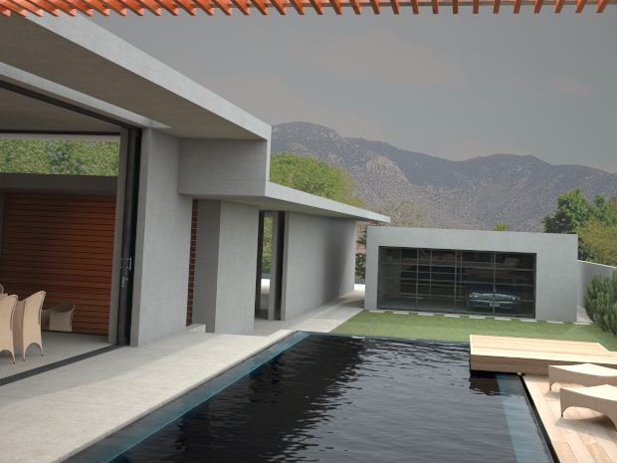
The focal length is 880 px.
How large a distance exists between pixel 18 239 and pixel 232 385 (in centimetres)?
965

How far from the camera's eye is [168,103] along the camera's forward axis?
411 inches

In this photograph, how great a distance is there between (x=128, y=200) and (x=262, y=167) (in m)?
2.38

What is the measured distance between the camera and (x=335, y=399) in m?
9.80

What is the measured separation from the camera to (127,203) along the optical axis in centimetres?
1303

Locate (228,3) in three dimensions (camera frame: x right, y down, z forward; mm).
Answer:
(-471, -1337, 5063)

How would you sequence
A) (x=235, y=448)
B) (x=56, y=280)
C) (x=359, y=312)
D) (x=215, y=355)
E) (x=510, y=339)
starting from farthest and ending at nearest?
(x=359, y=312) > (x=56, y=280) > (x=510, y=339) > (x=215, y=355) > (x=235, y=448)

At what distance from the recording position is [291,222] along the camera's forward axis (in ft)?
80.2

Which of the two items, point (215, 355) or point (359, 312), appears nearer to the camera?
point (215, 355)

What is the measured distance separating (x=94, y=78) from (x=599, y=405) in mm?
6046

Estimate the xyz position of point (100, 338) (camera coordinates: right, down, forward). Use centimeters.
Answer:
(-323, 164, 1375)

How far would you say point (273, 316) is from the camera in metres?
24.3

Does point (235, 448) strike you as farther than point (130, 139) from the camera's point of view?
No

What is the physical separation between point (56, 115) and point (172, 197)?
9.04 ft

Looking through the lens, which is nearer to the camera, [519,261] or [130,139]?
[130,139]

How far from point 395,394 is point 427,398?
0.38 m

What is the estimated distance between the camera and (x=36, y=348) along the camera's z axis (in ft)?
40.3

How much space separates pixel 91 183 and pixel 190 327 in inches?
126

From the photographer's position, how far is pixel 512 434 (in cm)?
849

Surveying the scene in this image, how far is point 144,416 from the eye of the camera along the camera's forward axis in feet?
27.8

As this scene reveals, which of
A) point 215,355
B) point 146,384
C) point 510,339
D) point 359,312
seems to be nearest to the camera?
point 146,384

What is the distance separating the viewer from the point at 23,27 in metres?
6.58

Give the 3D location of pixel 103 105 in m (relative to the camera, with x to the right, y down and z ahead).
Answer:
(-2.69, -1.66, 11.38)
